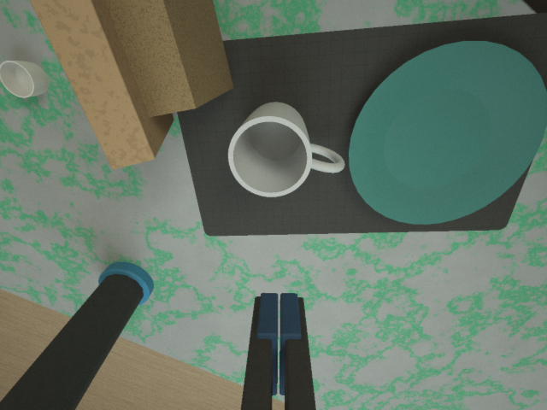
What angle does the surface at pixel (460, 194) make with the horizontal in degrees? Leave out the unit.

22

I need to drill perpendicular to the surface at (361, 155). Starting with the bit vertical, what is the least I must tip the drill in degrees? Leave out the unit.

23

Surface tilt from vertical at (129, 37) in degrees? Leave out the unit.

90

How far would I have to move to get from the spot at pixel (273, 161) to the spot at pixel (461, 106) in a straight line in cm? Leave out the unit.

22.9

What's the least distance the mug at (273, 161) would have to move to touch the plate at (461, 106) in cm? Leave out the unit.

2.0

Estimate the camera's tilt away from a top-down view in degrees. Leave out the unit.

29

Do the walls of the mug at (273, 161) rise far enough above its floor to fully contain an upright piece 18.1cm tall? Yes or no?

no

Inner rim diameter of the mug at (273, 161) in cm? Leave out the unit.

7.2

